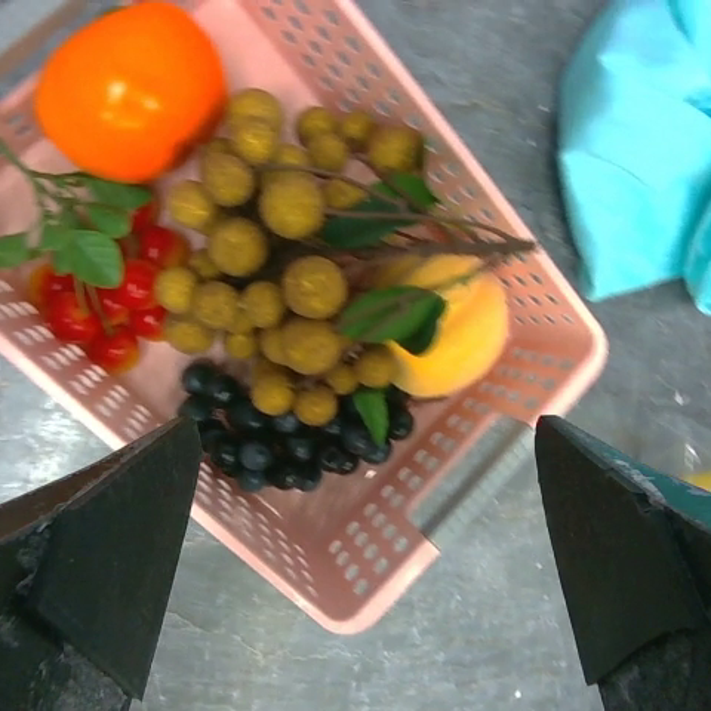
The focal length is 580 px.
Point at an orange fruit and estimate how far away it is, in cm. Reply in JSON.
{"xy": [132, 89], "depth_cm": 23.5}
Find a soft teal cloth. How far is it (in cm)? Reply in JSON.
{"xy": [685, 188], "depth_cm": 36.3}
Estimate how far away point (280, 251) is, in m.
0.272
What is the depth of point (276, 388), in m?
0.284
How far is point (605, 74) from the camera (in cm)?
31.7
